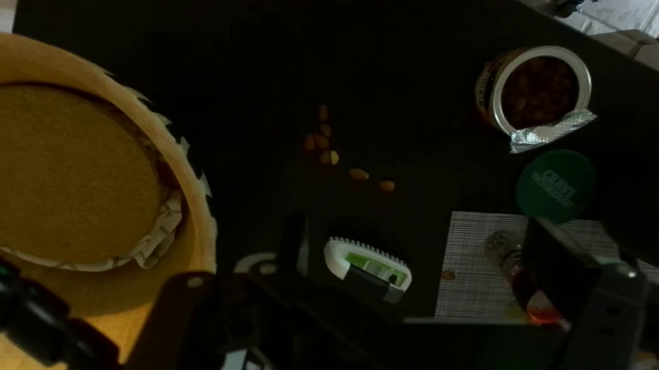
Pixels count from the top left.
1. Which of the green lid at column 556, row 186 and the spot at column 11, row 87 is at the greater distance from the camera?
the green lid at column 556, row 186
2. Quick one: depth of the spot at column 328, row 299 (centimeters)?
about 9.4 centimeters
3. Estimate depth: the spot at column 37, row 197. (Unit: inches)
about 15.2 inches
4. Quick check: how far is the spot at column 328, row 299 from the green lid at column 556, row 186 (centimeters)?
about 42.2 centimeters
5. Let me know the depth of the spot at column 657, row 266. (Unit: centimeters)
about 38.0 centimeters
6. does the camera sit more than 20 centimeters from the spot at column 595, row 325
no
